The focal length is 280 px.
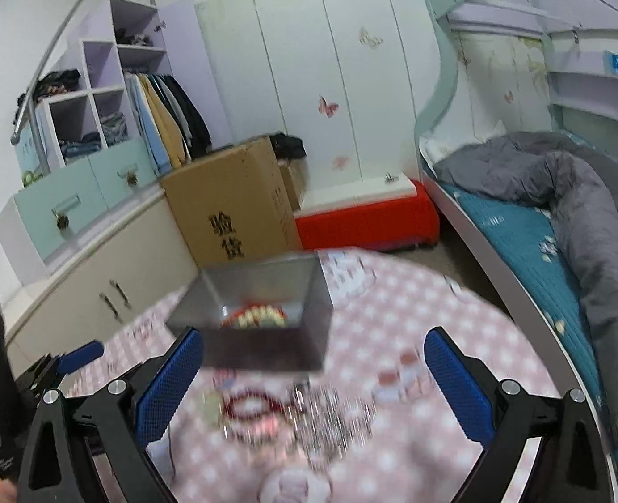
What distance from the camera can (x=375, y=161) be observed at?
1613 millimetres

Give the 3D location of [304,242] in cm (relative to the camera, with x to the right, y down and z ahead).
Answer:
(-2.2, -4.8, 152.2)

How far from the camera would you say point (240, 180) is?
3.330 ft

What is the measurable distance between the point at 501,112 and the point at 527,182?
900 millimetres

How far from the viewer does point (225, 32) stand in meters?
1.238

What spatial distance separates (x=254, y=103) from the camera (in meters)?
1.485

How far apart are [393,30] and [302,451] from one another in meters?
1.817

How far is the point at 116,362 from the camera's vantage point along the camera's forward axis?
0.958 ft

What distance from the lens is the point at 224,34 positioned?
1.244 metres

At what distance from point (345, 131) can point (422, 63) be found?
2.162ft

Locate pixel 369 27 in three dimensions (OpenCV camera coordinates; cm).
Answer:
(34.3, -129.6, 118.0)

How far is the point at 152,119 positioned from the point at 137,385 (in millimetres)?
1384

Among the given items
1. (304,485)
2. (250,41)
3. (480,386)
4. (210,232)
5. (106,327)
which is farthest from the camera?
(250,41)

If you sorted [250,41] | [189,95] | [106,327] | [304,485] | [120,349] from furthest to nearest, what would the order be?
[189,95]
[250,41]
[106,327]
[120,349]
[304,485]

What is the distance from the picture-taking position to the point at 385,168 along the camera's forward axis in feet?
5.344

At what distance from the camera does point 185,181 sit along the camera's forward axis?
1027 mm

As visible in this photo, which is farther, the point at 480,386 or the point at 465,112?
the point at 465,112

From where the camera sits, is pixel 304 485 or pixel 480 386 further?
pixel 304 485

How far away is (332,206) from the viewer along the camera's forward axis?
1.463m

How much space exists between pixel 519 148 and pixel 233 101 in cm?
164.6

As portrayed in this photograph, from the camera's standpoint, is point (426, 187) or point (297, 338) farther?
point (426, 187)

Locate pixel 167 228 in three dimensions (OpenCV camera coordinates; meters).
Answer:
(-0.617, -0.102, 1.089)

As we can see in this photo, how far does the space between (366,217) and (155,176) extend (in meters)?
1.088
